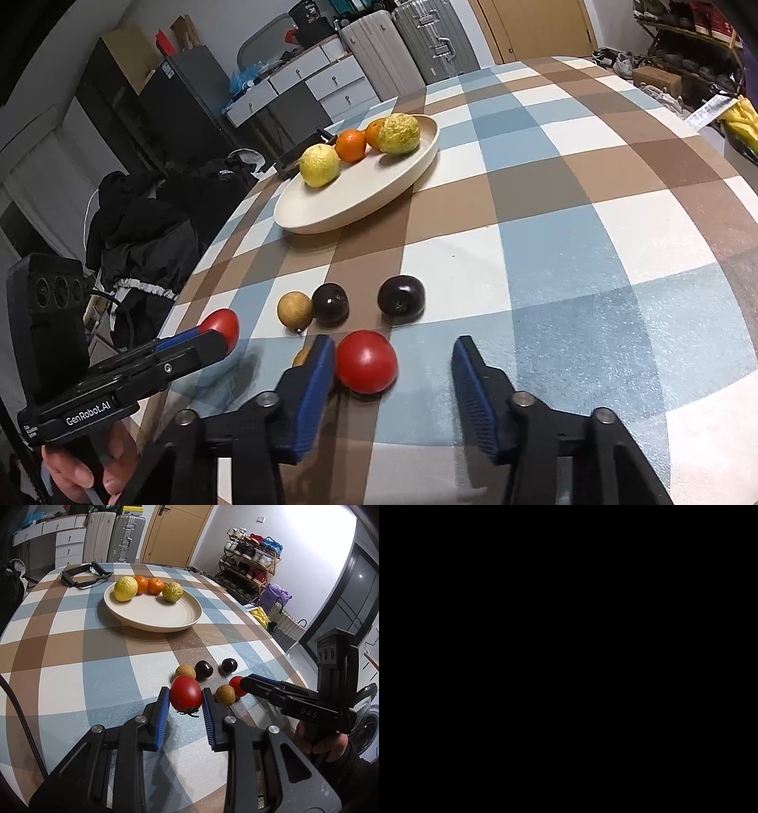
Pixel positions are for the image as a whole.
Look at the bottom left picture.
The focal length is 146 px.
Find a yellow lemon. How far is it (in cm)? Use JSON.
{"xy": [125, 588], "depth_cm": 23.1}
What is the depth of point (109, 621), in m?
0.215
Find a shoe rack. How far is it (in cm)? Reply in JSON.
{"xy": [251, 567], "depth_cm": 127.4}
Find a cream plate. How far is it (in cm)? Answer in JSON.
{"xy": [154, 616], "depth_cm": 25.7}
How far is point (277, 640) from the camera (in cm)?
101.0
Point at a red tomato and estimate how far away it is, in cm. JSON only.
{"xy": [185, 696], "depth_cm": 11.2}
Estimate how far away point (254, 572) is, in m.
1.268
